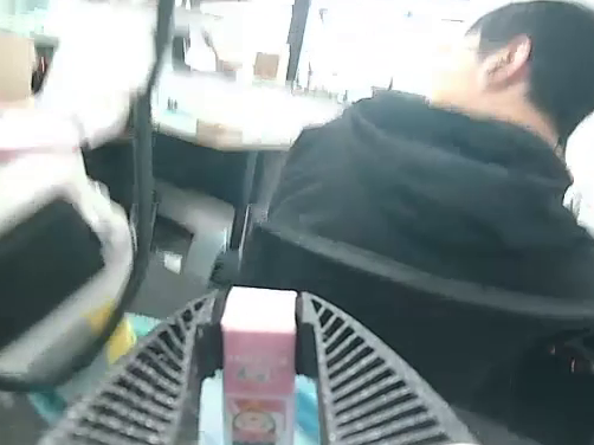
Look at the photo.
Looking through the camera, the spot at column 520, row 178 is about 0.588 meters away.
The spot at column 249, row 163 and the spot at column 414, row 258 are 1.378 meters apart.
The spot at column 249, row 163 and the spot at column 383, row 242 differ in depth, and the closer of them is the spot at column 383, row 242.
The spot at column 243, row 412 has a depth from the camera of 0.130 meters.
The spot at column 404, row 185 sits 0.588 meters from the camera.
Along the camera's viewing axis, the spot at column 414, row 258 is 0.586 meters out.
